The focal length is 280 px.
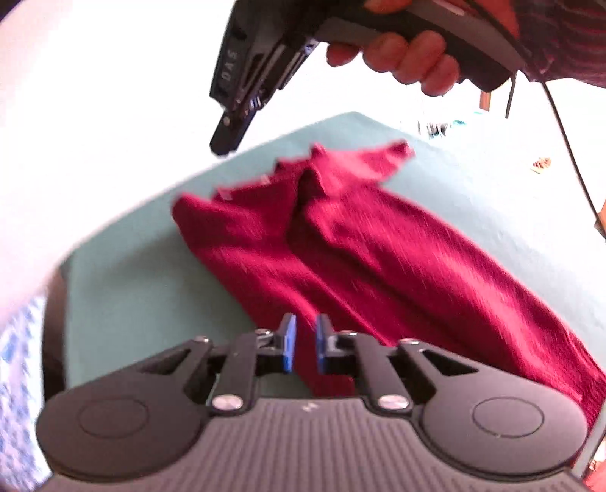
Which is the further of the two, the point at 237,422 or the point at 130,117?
the point at 130,117

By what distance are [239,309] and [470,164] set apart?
18.29 inches

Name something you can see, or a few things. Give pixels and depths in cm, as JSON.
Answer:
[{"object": "green table", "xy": [133, 295], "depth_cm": 33.4}, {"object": "red sweater", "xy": [379, 257], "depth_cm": 30.4}]

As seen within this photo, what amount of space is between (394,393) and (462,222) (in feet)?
1.123

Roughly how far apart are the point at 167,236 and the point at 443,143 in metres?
0.803

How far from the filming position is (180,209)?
414 millimetres

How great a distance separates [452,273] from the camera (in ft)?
0.877

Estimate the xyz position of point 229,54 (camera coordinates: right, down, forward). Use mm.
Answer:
(-50, -120, 136)

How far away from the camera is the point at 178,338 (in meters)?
0.280

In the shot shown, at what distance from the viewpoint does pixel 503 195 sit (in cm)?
37.5

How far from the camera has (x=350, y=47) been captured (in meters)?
0.140

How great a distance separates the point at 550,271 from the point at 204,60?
27.68 inches

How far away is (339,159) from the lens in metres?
0.460

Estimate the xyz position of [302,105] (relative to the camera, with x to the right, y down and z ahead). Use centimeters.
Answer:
(-2.3, -37.4, 65.5)

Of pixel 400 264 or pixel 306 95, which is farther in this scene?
pixel 306 95

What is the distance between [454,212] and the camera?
361 millimetres

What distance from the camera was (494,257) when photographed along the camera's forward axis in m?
0.294

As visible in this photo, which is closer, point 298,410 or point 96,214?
point 298,410
